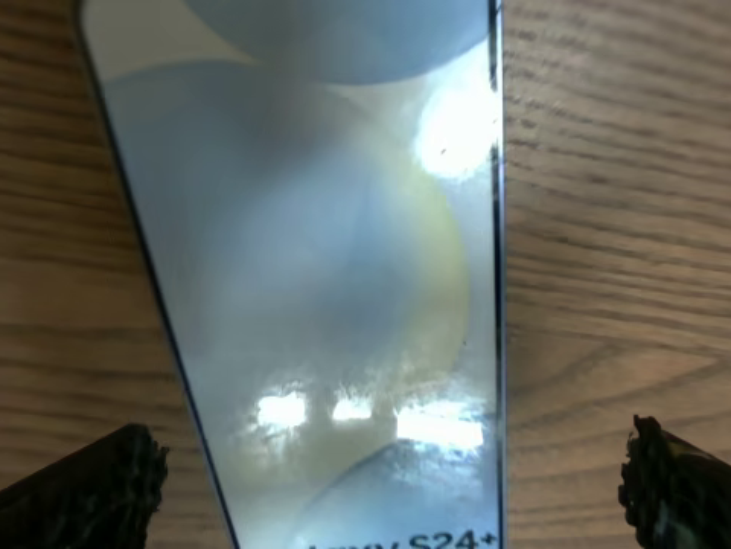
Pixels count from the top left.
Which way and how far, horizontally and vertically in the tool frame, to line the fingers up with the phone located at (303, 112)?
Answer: 0.7 in left, 2.3 in up
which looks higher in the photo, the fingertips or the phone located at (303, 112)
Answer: the phone located at (303, 112)
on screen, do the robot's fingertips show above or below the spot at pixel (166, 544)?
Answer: above
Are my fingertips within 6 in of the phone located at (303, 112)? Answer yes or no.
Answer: yes
